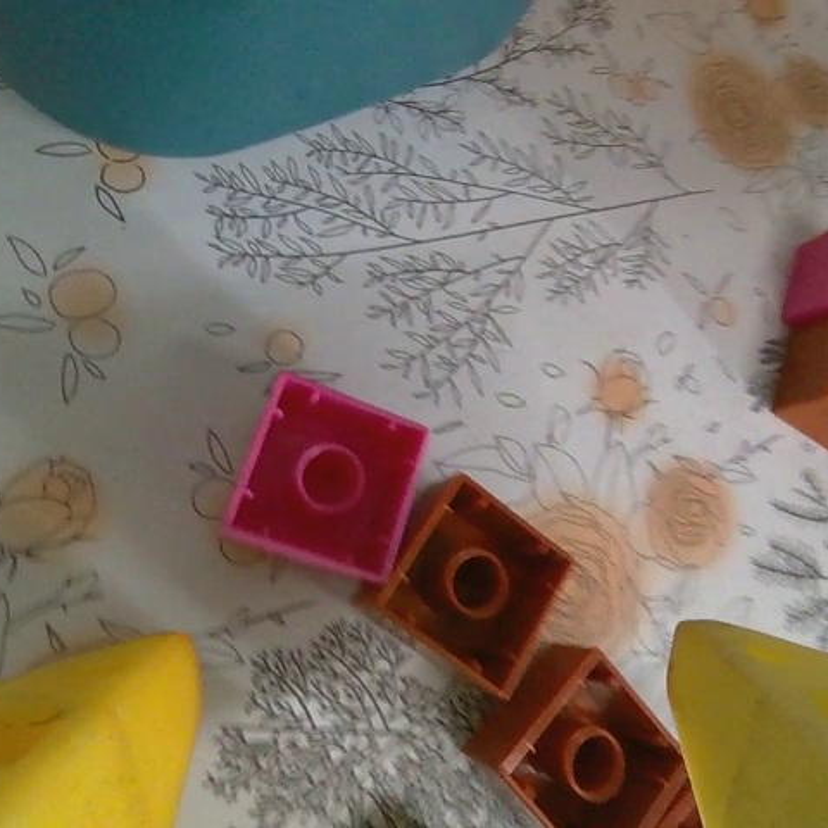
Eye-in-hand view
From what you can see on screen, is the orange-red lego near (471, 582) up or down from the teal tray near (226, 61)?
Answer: Down.
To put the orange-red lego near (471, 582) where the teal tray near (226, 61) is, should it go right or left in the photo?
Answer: Left.
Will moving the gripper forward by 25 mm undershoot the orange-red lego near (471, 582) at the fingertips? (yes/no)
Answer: Yes.
